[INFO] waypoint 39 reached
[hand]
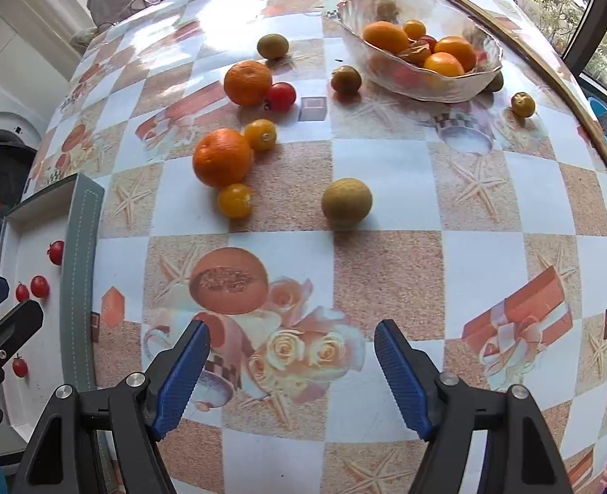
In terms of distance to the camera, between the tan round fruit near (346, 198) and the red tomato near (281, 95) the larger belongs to the red tomato.
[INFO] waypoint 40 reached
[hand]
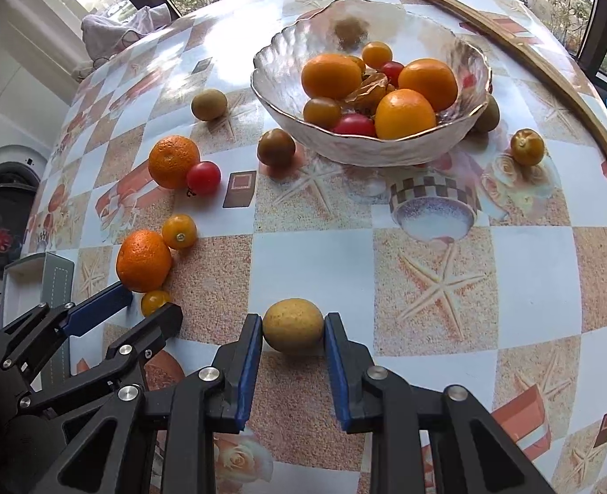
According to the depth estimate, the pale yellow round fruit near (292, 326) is one hundred eight millimetres from the camera.
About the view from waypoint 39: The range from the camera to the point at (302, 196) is one hundred sixty-five millimetres.
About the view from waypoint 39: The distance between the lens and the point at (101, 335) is one hundred sixty-five millimetres.
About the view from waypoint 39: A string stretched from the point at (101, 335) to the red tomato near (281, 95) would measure two hundred twenty-eight millimetres.
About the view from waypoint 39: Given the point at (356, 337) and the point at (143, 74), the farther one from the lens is the point at (143, 74).
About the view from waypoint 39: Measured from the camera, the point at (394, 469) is one hundred eighteen millimetres away.
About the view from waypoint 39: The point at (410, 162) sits one hundred sixty millimetres from the camera.
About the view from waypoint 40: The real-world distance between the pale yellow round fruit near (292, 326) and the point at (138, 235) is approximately one hundred five millimetres.
